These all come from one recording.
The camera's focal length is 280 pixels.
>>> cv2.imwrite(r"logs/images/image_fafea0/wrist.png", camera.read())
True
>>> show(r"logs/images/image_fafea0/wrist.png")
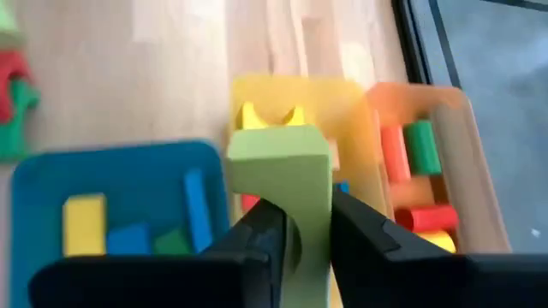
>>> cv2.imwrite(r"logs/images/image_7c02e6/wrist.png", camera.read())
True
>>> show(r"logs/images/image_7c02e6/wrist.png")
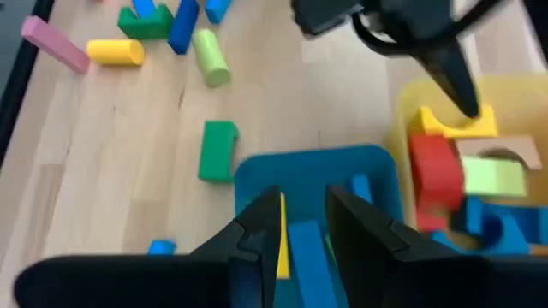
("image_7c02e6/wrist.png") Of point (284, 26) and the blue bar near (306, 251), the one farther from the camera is point (284, 26).
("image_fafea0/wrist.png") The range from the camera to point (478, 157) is twenty-eight centimetres.
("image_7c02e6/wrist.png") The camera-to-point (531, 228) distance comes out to twenty-two centimetres.
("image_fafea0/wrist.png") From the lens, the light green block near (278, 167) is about eight centimetres away.
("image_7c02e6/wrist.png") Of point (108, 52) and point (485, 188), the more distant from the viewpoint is point (108, 52).
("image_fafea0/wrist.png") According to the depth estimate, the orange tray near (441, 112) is thirty-two centimetres from the camera.
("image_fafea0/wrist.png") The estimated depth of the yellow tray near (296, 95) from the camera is twenty-seven centimetres.
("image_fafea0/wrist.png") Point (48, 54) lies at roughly twenty-five centimetres from the camera.
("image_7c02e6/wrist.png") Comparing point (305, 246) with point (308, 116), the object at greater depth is point (308, 116).
